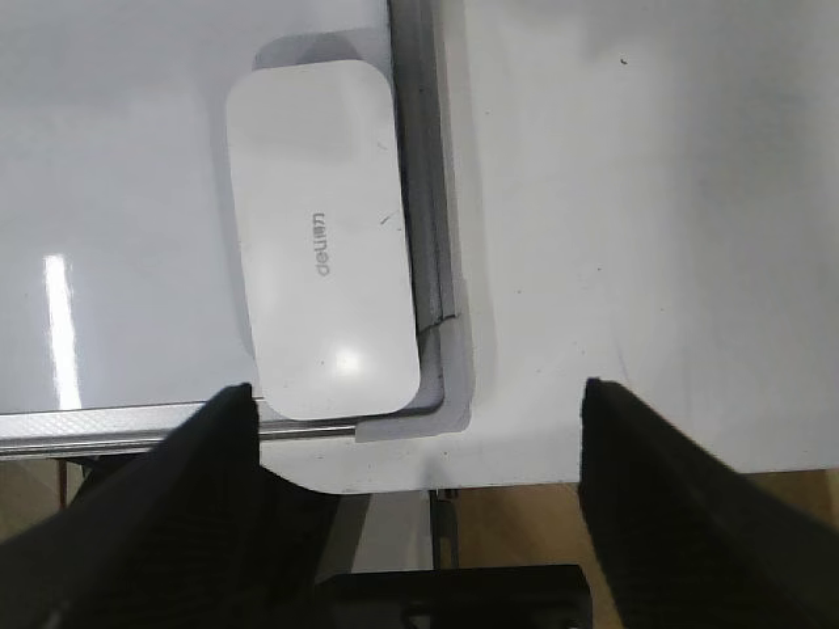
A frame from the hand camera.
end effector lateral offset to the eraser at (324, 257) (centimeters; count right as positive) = -3.1
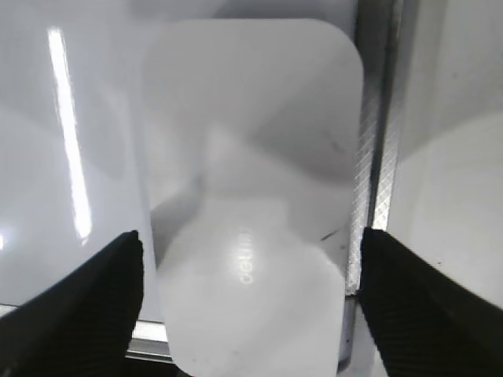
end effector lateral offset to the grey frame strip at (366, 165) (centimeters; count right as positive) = 4.1
